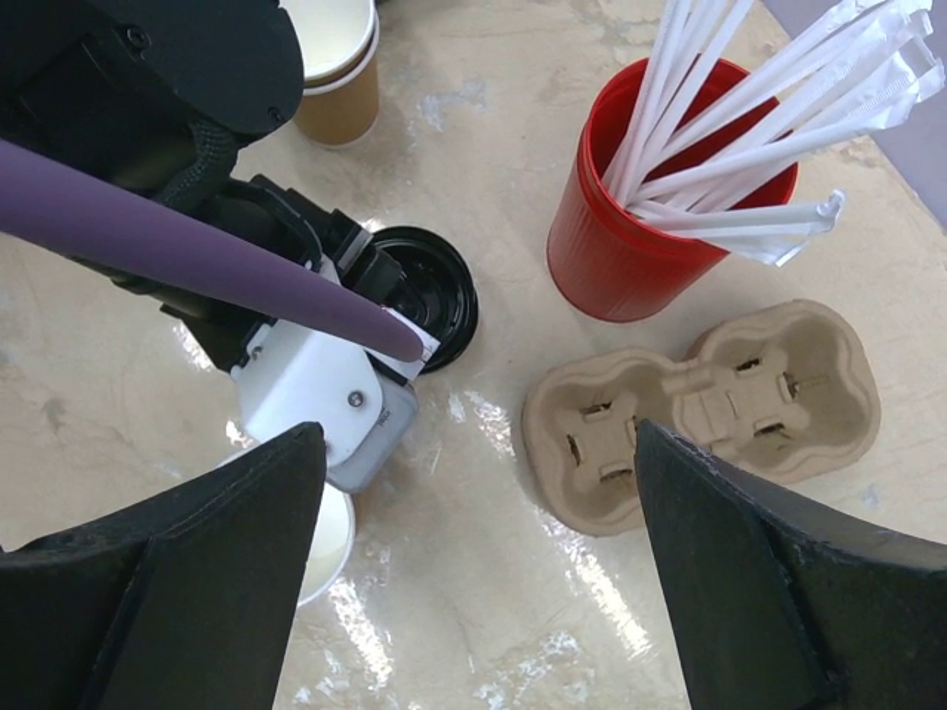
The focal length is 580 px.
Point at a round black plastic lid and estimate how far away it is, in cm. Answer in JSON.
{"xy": [435, 295], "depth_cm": 38.2}
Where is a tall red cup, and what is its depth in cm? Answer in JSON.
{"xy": [619, 269], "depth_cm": 33.0}
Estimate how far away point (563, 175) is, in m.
0.44
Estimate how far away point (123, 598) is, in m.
0.07
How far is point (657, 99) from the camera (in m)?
0.30
